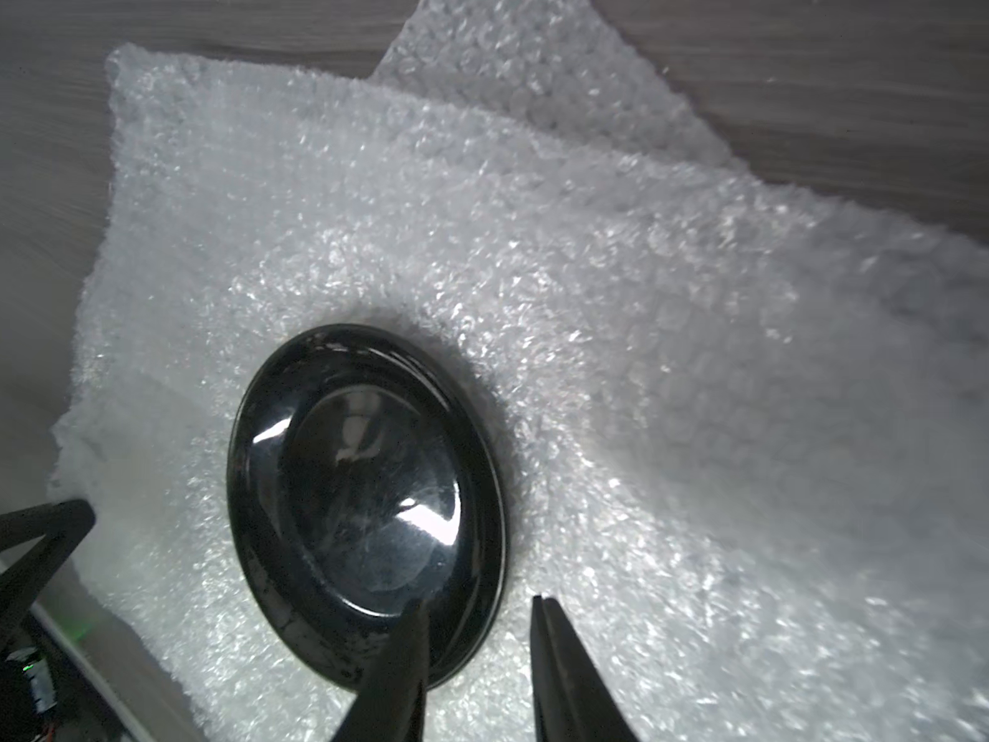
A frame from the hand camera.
[request] from the fingertips, is the bubble wrap at (791,393) under 5.8 centimetres away
Return a boolean.
[reply] false
[request] If the hand keeps moving straight where it points, how far until the fingertips are level with the black plate at (367,515)? Report lengths in centimeters. Digits only.
[reply] 8.1
[request] what's the side-to-side gap from the fingers to the black plate at (367,515)
Report lengths in centimeters.
[reply] left 6.0
